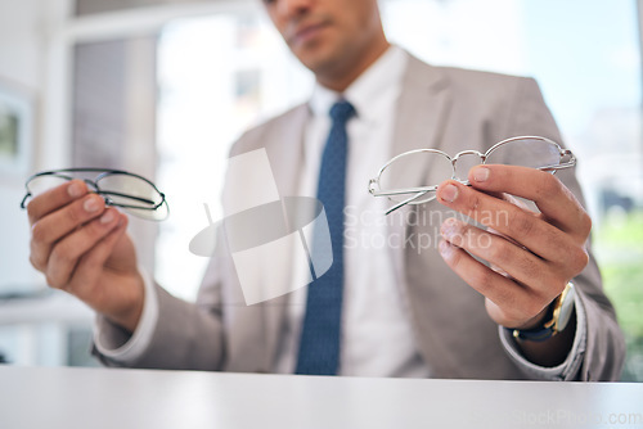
### Which one is deeper in the image, the eyeglasses @ (440, 167) or the dark eyeglasses @ (108, 189)? Answer in JSON.
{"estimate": "dark eyeglasses"}

### Compute the real length of the eyeglasses @ (440, 167). Measure in mm. Answer in JSON.
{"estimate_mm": 142}

